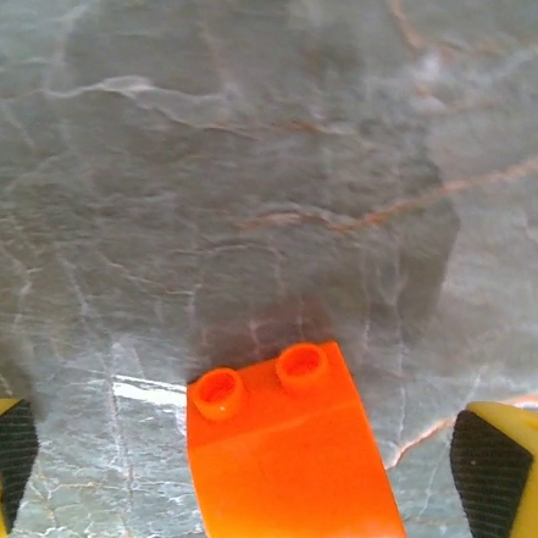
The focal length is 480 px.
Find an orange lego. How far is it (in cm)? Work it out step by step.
Location: (284, 459)
Opposite edges: (196, 488), (371, 434)
Size in pixels = √((371 - 196)² + (488 - 434)²) = 183 px
Real size ≈ 3.1 cm
Depth = focal length × real size / size in pixels = 480 × 3.1 / 183 = 8.1 cm
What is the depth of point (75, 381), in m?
0.093
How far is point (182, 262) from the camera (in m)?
0.082
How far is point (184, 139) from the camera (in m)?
0.072
